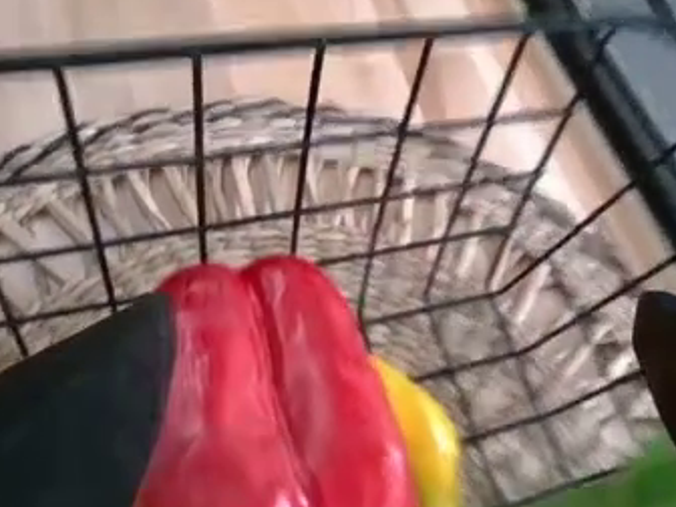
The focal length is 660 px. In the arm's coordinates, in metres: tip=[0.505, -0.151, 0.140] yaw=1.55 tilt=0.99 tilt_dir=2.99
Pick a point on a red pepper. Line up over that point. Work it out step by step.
Red pepper: at (276, 489)
Where the gripper would land: (362, 406)
Error right in the picture ≈ -0.018 m
Error up in the picture ≈ -0.018 m
Picture right, in the arm's axes = (cos(yaw), sin(yaw)) = (cos(1.55), sin(1.55)) = (0.021, 1.000)
Picture up, in the arm's axes = (-sin(yaw), cos(yaw)) = (-1.000, 0.021)
Move = error right · picture right + error up · picture up = -0.018 · (0.021, 1.000) + (-0.018) · (-1.000, 0.021) = (0.018, -0.018) m
New position = tip + move = (0.505, -0.151) + (0.018, -0.018) = (0.523, -0.169) m
Length of the move = √(0.018² + (-0.018)²) = 0.025 m
Lined up to begin with (within 0.02 m)? 0.025 ≥ 0.02, so no
